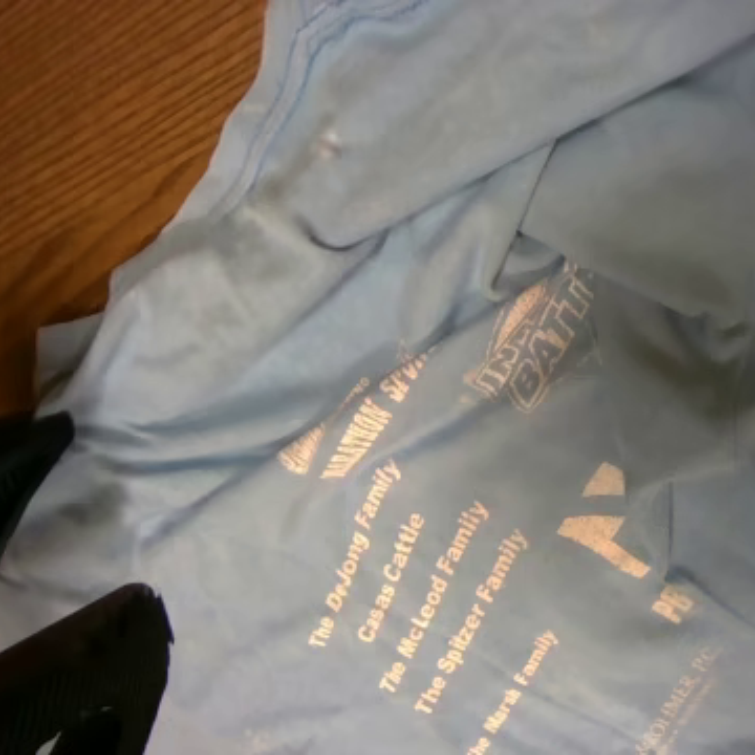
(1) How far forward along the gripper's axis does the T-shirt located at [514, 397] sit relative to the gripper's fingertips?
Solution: Around 16.7 centimetres.
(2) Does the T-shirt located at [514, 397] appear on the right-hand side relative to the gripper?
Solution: Yes.
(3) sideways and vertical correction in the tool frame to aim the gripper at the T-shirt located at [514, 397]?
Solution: Right: 1.6 centimetres, then down: 4.8 centimetres.
